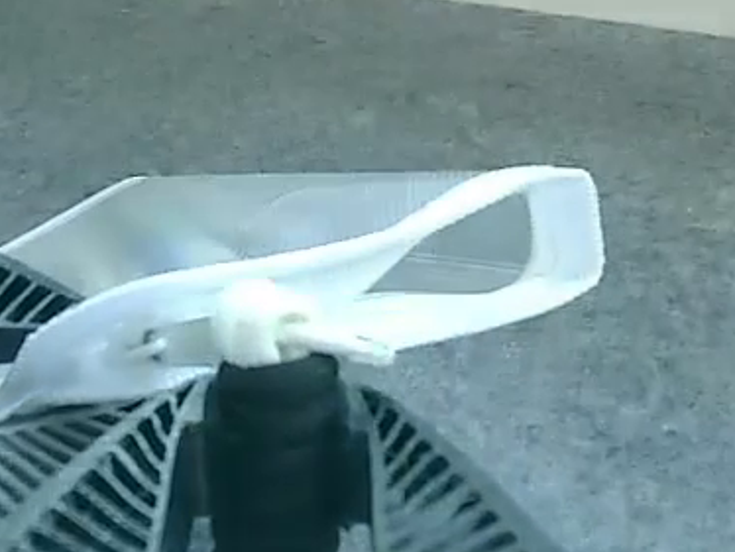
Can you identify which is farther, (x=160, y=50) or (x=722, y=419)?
(x=160, y=50)

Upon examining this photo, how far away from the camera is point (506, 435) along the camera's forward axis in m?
0.283

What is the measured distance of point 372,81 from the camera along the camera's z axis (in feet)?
1.408

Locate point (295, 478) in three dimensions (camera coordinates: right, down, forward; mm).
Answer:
(-9, 26, 117)

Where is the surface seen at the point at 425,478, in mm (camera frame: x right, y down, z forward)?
(7, 24, 105)

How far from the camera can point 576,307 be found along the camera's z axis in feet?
1.049

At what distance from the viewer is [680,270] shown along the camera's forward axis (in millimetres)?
331

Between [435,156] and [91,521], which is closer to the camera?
[91,521]

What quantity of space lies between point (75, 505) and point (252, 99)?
0.350 m

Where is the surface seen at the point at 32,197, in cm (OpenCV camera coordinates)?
(-14.7, -3.5, 38.4)

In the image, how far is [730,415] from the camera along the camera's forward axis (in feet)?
0.938

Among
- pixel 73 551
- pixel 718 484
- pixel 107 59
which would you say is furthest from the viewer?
pixel 107 59

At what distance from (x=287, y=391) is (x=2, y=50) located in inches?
16.79

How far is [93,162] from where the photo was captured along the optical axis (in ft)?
1.310

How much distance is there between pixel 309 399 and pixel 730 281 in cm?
24.8

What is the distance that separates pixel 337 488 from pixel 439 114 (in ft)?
1.004

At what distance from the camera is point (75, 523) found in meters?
0.093

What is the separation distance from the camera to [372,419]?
120 mm

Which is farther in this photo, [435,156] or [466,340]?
[435,156]

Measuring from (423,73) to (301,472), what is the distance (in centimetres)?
33.9

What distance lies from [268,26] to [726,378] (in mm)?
301

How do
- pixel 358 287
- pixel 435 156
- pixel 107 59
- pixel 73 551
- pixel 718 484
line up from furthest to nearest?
pixel 107 59 > pixel 435 156 > pixel 718 484 > pixel 358 287 > pixel 73 551

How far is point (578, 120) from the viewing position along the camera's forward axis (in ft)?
1.308
